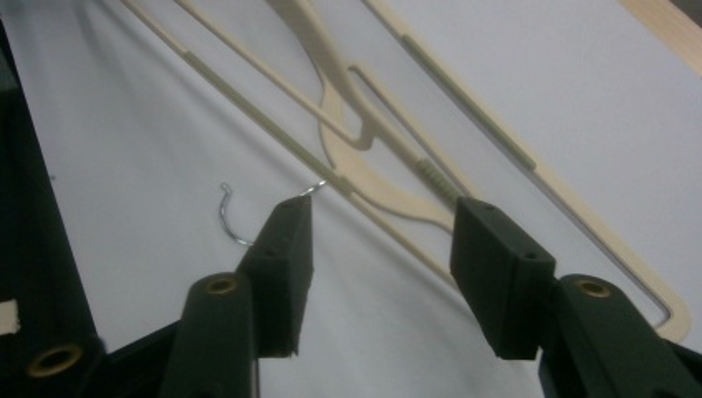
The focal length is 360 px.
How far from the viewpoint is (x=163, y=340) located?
0.06 metres

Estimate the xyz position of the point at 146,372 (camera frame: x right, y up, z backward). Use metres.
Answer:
(-0.035, -0.030, -0.062)

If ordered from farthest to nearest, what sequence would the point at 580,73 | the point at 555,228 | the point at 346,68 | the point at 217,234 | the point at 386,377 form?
the point at 580,73 → the point at 346,68 → the point at 555,228 → the point at 217,234 → the point at 386,377

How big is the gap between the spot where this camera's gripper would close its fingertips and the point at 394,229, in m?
0.12

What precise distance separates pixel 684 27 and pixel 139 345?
1.753 feet

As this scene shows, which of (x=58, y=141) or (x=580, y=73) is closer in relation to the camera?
(x=58, y=141)

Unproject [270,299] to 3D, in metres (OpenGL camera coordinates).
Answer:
(-0.016, -0.021, -0.074)

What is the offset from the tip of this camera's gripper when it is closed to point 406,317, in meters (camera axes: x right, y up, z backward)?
(0.024, -0.064, -0.101)

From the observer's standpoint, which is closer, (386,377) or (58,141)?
(386,377)

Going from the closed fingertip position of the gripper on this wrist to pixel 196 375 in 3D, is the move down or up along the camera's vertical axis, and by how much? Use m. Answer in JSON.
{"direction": "down", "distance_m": 0.018}

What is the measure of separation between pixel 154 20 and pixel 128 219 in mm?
168

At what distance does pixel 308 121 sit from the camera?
0.855 feet

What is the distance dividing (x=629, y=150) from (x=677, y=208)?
53mm

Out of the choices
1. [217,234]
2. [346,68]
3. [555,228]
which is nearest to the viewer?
[217,234]

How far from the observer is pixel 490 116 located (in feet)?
0.91

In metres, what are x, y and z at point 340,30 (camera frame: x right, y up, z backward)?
(-0.008, 0.140, -0.298)

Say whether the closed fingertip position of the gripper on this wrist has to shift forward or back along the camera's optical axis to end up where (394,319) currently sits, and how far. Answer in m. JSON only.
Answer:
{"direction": "forward", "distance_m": 0.100}

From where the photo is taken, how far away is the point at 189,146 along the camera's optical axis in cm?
24.4

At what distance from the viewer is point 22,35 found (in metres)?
0.27

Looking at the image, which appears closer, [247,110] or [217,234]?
[217,234]

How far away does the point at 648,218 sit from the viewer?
25.6cm

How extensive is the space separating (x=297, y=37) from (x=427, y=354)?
0.826ft

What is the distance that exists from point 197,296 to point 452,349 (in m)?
0.18

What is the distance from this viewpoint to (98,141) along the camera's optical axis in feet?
0.79

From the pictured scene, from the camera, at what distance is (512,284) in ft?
0.24

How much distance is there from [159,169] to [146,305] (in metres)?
0.09

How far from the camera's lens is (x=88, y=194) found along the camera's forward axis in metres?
0.23
